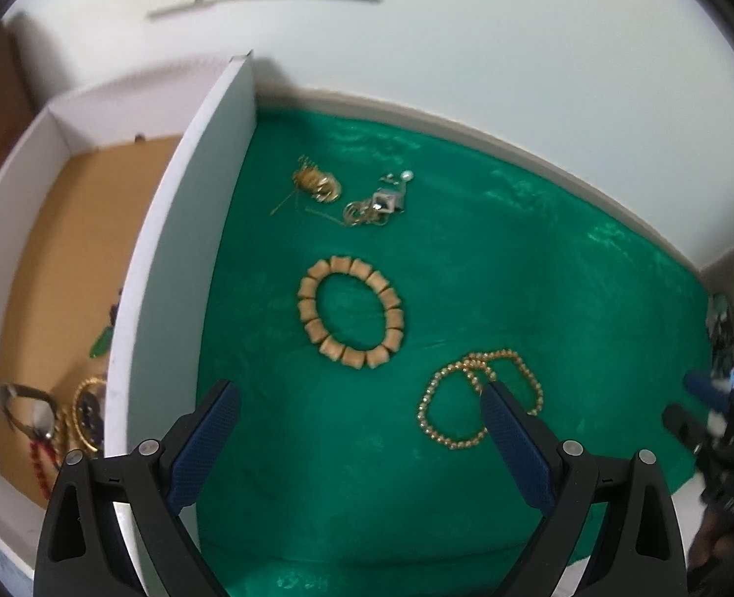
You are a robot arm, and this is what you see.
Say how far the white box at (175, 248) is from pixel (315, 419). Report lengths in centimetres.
15.1

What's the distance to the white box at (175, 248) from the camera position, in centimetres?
15.4

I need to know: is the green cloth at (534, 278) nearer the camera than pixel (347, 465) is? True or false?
false

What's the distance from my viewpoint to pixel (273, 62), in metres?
0.237

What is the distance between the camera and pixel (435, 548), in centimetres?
18.5

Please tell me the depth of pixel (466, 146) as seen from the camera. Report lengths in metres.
0.307

